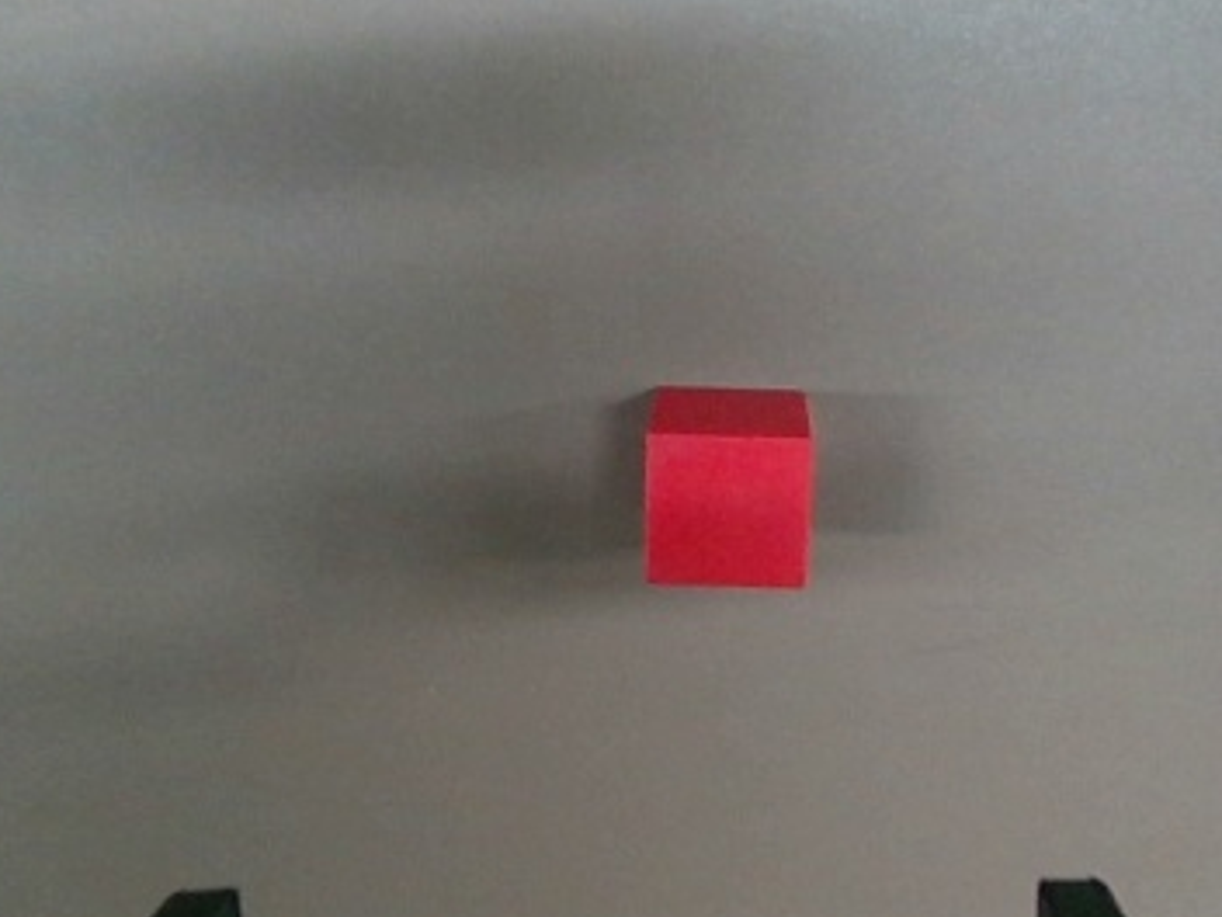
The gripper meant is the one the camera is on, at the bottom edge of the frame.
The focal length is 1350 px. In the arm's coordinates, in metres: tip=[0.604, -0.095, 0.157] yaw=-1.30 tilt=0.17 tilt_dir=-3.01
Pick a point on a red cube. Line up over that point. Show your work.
Red cube: at (730, 449)
Where the gripper would land: (691, 524)
Error right in the image ≈ 0.009 m
Error up in the image ≈ 0.016 m
Image right, in the arm's axes = (cos(yaw), sin(yaw)) = (cos(-1.30), sin(-1.30)) = (0.267, -0.964)
Image up, in the arm's axes = (-sin(yaw), cos(yaw)) = (0.964, 0.267)
Move = error right * image right + error up * image up = 0.009 * (0.267, -0.964) + 0.016 * (0.964, 0.267) = (0.018, -0.004) m
Target = tip + move = (0.604, -0.095) + (0.018, -0.004) = (0.622, -0.099) m
Length of the move = sqrt(0.018^2 + (-0.004)^2) = 0.018 m
Lined up to begin with (within 0.02 m)? 0.018 < 0.02, so yes
